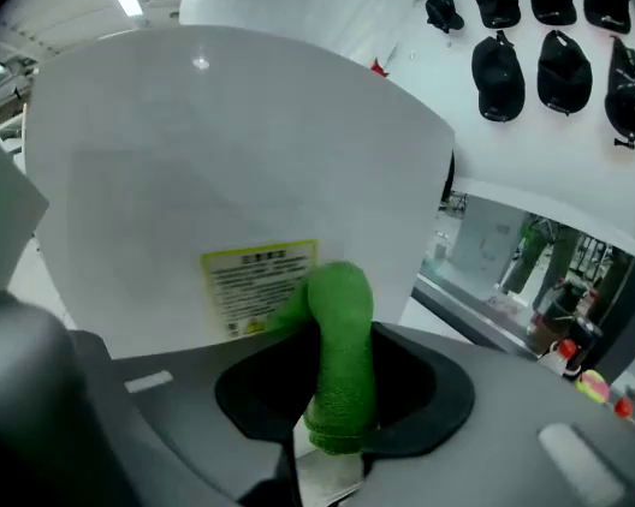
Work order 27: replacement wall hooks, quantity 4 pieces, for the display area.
Using depth, how far is the green cloth near (342,340) from the yellow label near (255,281)? Roughly is fine. Reply in plain English. About 52 millimetres.
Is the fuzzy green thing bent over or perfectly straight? It is bent over at the top.
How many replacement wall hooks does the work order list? It lists 4 pieces.
Give me the depth of the point at (283,139). Roughly is fine. Reply in plain English. Approximately 67 millimetres.
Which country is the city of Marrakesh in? Morocco
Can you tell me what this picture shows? A wide-angle view from a gripper shows a soft green item at its dark jaws in front of a white panel with a yellow-bordered label, with black caps on a white wall to the right.
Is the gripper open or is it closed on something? It looks closed around the soft green item.
